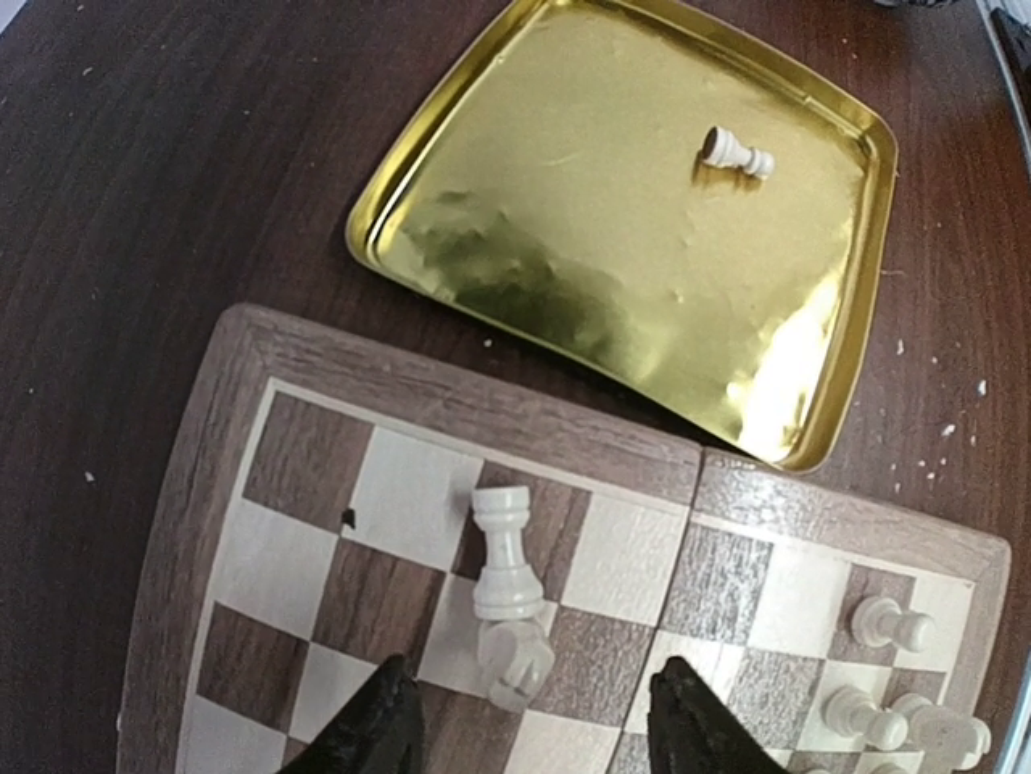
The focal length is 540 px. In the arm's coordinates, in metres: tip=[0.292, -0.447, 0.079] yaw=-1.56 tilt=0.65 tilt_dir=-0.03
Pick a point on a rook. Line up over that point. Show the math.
Rook: pixel (505, 557)
Spot straight below the gripper: (532, 657)
Gap right in the image ≈ -0.007 m
Gap up in the image ≈ 0.023 m
Image right, in the arm's axes = (cos(yaw), sin(yaw)) = (cos(-1.56), sin(-1.56)) = (0.011, -1.000)
Image up, in the arm's axes = (-sin(yaw), cos(yaw)) = (1.000, 0.011)
Move = gap right * image right + gap up * image up = -0.007 * (0.011, -1.000) + 0.023 * (1.000, 0.011) = (0.023, 0.007) m
Target = tip + move = (0.292, -0.447) + (0.023, 0.007) = (0.315, -0.440) m
Distance to move = sqrt(0.023^2 + 0.007^2) = 0.024 m
Lined up to begin with (within 0.02 m)? 0.024 >= 0.02, so no
